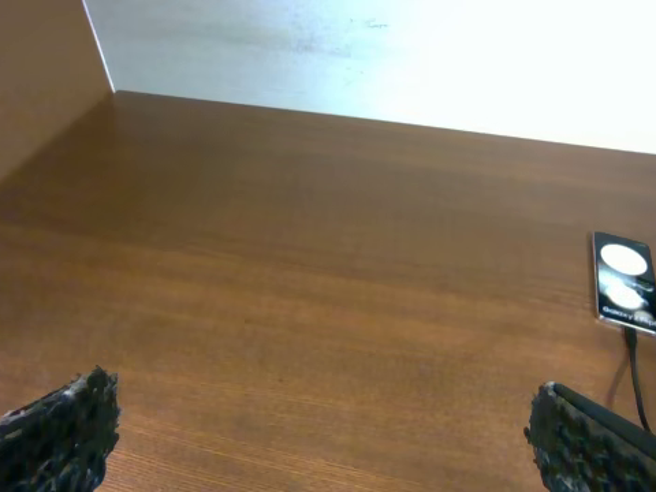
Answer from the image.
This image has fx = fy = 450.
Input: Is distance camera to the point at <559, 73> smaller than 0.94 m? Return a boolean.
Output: True
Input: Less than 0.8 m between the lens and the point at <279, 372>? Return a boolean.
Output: True
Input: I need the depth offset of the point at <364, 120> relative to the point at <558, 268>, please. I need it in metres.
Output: Measured from the camera, the point at <364, 120> sits behind the point at <558, 268> by 0.279 m.
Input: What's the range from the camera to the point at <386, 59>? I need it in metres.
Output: From the lens, the point at <386, 59> is about 0.776 m away.
